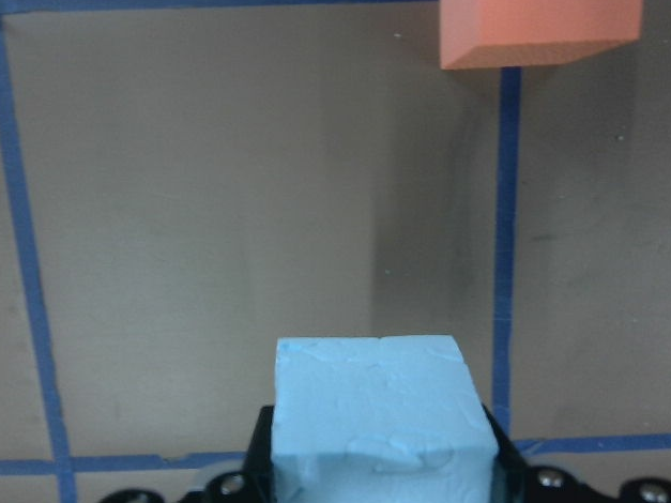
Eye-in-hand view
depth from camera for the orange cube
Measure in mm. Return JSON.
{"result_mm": 172}

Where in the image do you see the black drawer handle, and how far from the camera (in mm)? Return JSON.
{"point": null, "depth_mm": null}

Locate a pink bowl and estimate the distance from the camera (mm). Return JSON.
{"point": null, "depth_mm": null}

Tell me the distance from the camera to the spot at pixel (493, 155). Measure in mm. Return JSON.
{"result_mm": 240}

